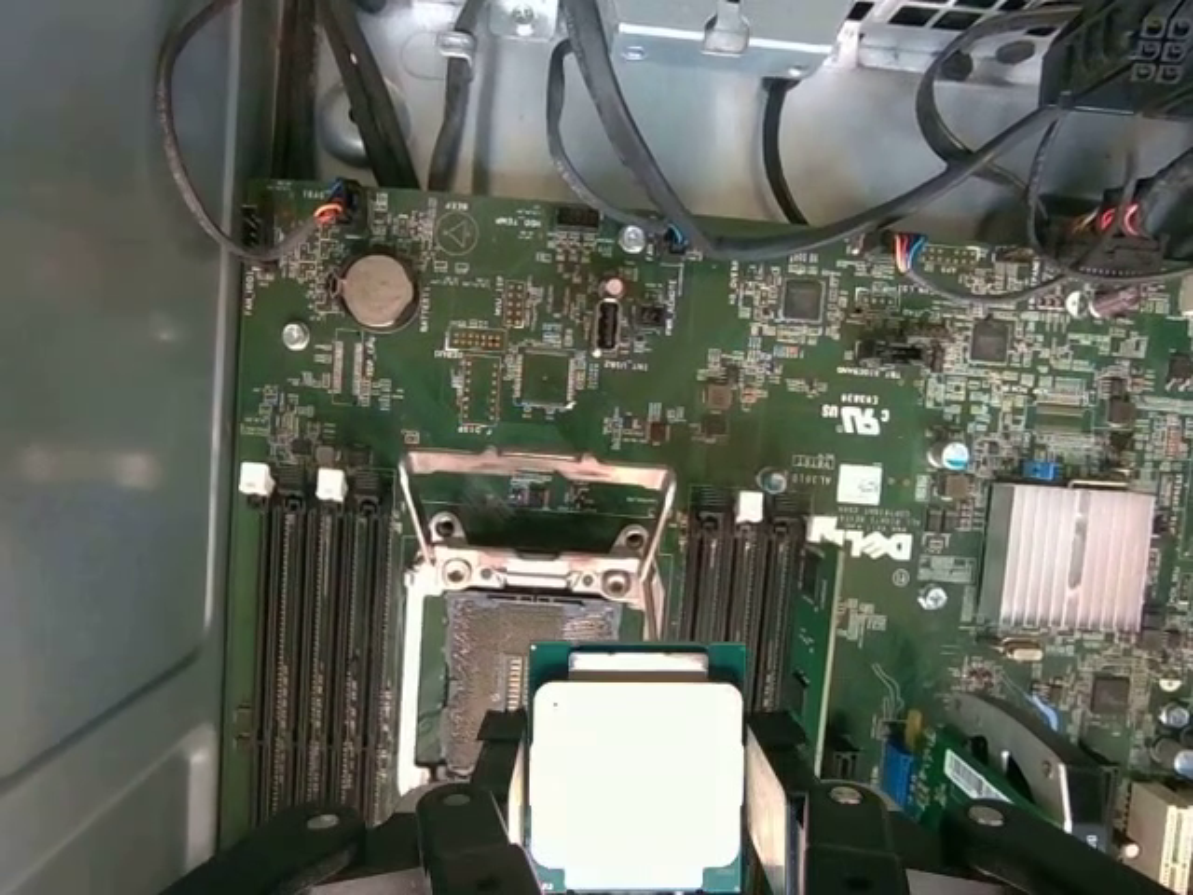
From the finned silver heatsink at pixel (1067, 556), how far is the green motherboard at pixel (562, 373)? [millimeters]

160 millimeters

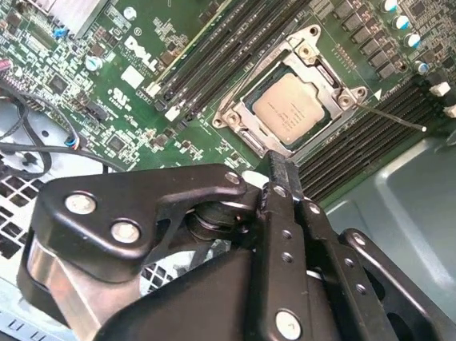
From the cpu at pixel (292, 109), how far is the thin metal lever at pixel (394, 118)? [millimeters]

78 millimeters

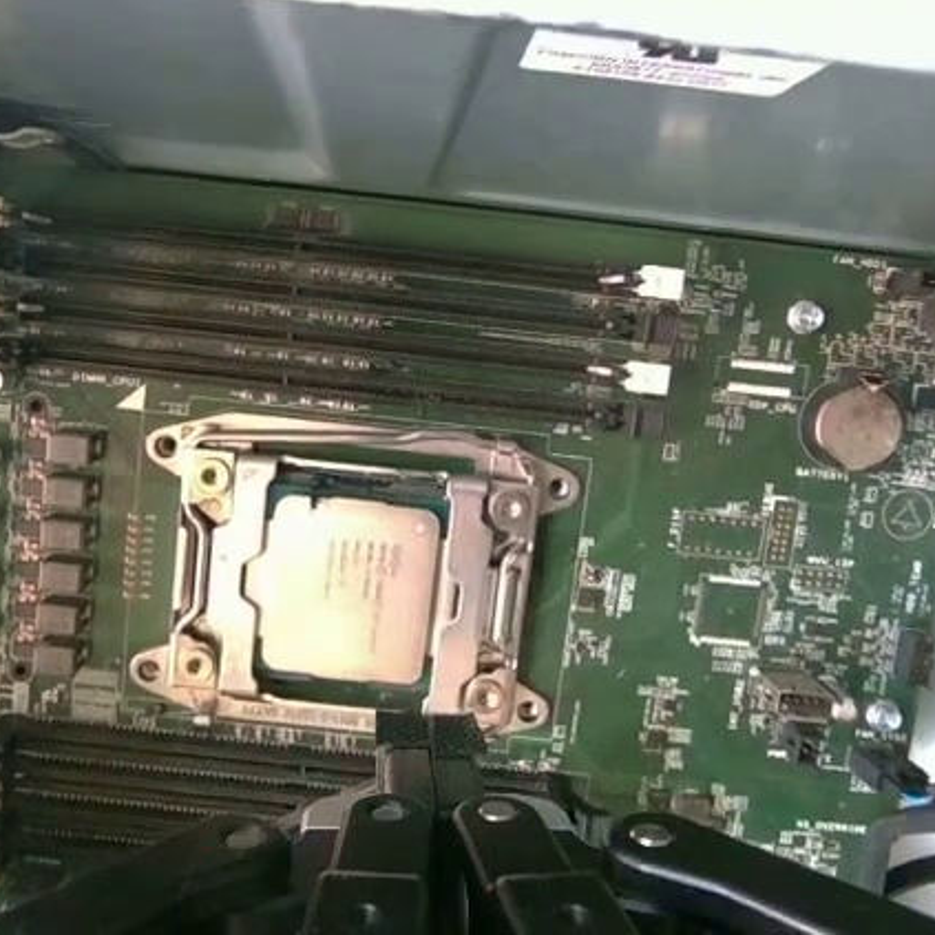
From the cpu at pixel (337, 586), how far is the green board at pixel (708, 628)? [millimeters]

93 millimeters

